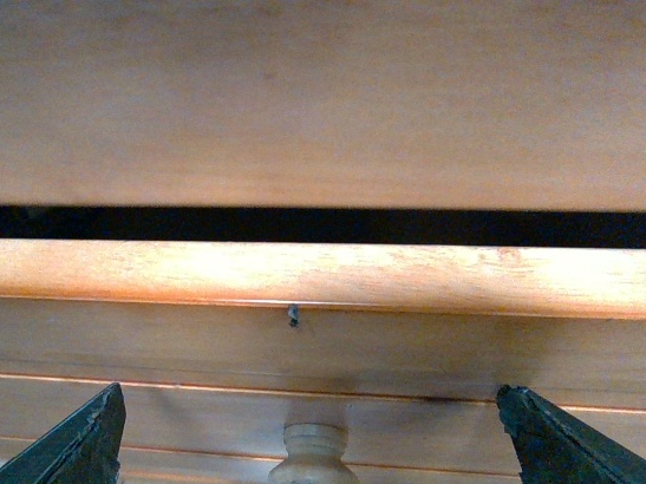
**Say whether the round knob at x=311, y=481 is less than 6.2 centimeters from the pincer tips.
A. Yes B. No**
A.

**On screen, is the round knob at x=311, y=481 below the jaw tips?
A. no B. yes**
B.

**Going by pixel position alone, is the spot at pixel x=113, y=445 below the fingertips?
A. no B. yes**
B.

